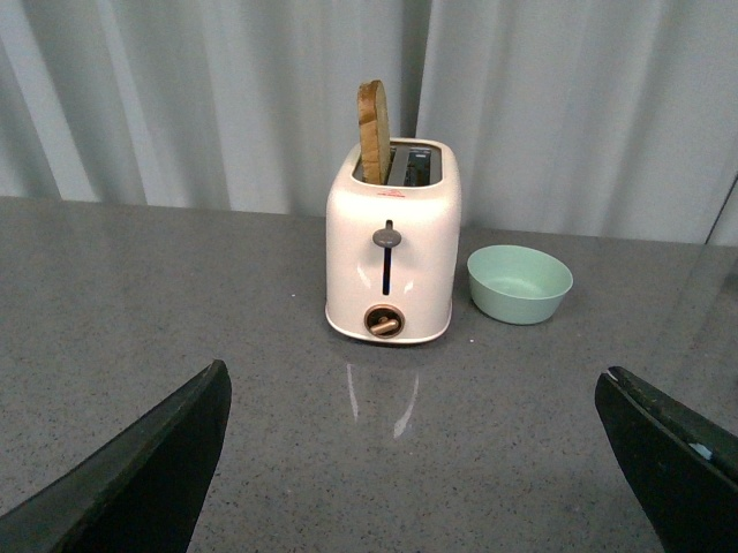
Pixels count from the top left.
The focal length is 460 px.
How far is the toaster beyond where the jaws currently end, along the gripper axis? Tell me briefly.
About 27.9 centimetres.

